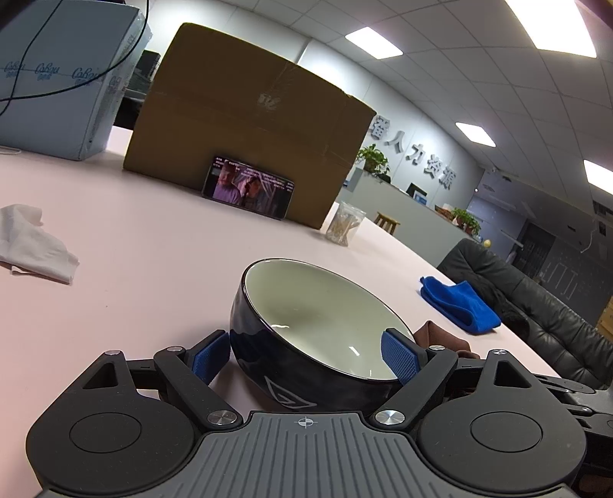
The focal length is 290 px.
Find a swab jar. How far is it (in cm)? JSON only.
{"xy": [343, 228], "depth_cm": 57.3}
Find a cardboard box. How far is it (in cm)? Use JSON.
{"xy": [245, 126], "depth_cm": 45.7}
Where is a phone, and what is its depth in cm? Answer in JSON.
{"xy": [249, 188], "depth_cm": 49.5}
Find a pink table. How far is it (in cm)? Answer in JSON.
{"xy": [153, 268], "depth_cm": 21.4}
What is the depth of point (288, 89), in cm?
44.8
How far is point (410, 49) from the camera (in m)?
2.522
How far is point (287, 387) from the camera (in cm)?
11.3
